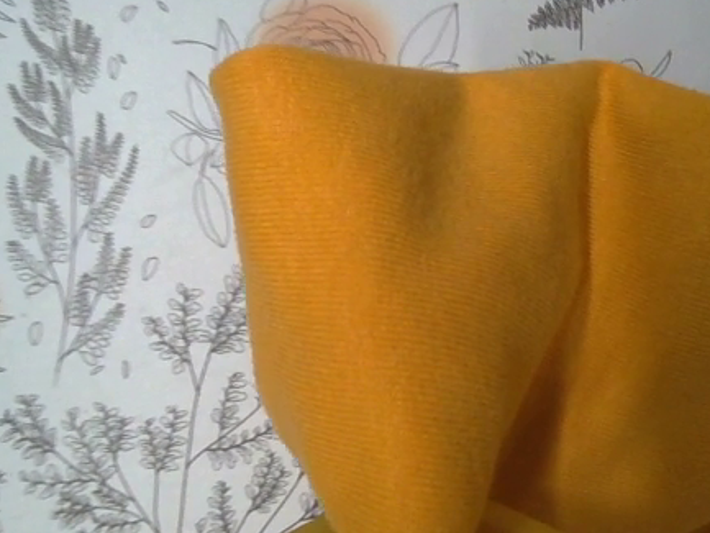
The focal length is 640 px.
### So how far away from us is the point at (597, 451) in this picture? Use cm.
The range from the camera to the point at (597, 451) is 9.0 cm.

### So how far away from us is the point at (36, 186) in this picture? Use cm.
The range from the camera to the point at (36, 186) is 18.6 cm.

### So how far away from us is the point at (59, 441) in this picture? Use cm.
The range from the camera to the point at (59, 441) is 18.3 cm.

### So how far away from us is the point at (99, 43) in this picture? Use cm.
The range from the camera to the point at (99, 43) is 18.7 cm.

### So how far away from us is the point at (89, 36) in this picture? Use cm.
The range from the camera to the point at (89, 36) is 18.7 cm.

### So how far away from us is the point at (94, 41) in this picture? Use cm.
The range from the camera to the point at (94, 41) is 18.7 cm.

